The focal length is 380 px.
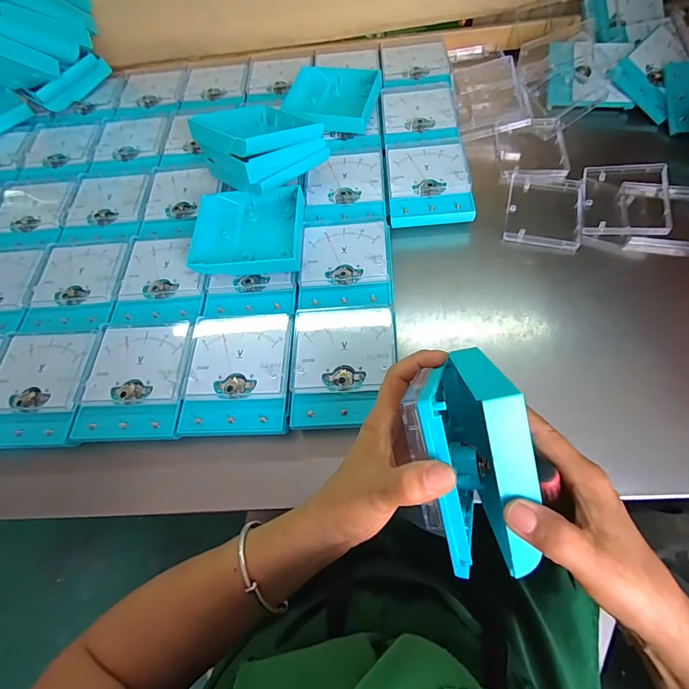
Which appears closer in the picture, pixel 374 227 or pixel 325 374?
pixel 325 374

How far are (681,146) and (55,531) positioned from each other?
1636 millimetres

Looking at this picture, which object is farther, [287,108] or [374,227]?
[287,108]

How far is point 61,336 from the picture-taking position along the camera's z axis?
1.411 feet

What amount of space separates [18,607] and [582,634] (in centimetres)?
140.8

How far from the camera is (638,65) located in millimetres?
450

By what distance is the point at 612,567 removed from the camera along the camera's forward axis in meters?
0.205

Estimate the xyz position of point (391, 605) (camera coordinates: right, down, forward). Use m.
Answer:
(0.049, 0.251, 0.398)

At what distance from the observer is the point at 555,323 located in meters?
0.384

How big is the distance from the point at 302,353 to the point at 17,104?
61.4 cm

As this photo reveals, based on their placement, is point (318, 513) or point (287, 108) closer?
point (318, 513)

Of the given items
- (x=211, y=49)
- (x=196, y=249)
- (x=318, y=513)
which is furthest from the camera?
(x=211, y=49)

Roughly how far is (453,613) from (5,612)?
135.3 cm

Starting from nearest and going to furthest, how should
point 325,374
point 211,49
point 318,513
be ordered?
point 318,513 → point 325,374 → point 211,49

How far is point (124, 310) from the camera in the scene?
0.435 metres

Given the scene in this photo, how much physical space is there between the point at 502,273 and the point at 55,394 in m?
0.478

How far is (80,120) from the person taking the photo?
579 millimetres

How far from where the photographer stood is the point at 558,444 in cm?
24.6

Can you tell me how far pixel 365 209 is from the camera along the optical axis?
44.0 cm

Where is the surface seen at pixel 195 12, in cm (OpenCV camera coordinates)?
(-22.1, -50.2, 54.8)

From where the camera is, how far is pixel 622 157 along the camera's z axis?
489 mm

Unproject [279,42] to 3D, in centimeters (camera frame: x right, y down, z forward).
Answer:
(-10.1, -48.6, 57.8)

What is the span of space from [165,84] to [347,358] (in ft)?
1.789
